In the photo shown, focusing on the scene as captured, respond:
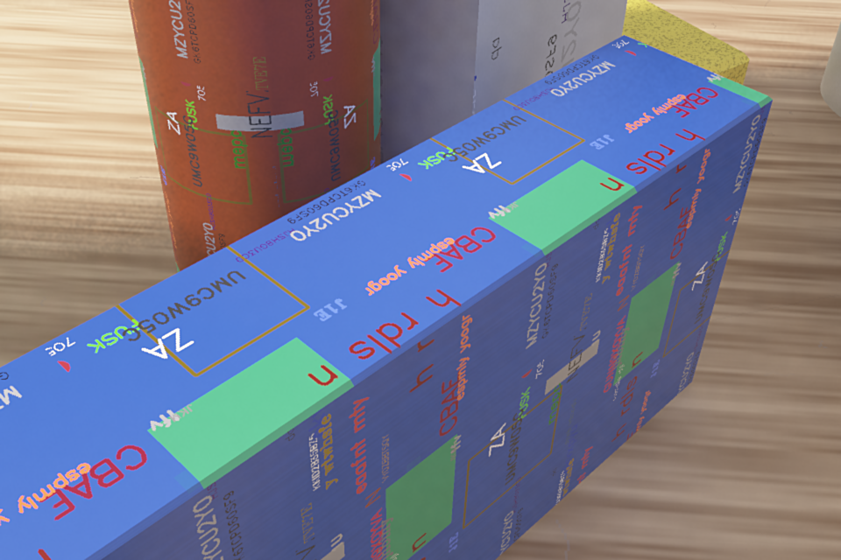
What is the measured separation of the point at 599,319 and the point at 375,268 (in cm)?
5.5

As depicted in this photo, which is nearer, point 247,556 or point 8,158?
point 247,556

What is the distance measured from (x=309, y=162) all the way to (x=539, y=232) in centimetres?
6.7

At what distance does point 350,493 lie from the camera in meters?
0.156

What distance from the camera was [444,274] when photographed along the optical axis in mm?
159

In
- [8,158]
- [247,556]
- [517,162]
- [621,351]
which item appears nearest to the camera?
[247,556]

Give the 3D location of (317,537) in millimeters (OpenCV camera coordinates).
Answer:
(-16, 40, 155)

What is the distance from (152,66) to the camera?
8.15 inches

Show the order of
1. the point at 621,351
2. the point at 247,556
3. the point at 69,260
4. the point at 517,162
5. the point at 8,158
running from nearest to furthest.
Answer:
the point at 247,556 < the point at 517,162 < the point at 621,351 < the point at 69,260 < the point at 8,158

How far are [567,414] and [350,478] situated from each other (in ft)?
0.219

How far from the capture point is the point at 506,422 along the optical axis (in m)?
0.186

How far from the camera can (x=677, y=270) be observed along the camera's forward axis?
0.212 meters

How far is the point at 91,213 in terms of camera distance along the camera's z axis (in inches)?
12.16

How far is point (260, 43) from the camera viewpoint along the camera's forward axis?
194mm

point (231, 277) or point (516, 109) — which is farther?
point (516, 109)

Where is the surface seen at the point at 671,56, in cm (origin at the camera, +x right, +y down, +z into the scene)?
(5.4, -4.8, 21.6)

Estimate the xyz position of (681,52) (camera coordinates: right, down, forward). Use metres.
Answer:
(0.085, -0.074, 0.327)

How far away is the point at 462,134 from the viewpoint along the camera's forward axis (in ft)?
0.625

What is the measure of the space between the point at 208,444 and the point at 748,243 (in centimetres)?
21.7

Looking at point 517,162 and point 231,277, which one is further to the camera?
point 517,162

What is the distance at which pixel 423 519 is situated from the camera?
0.180 metres

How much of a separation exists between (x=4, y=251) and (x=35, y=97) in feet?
0.291
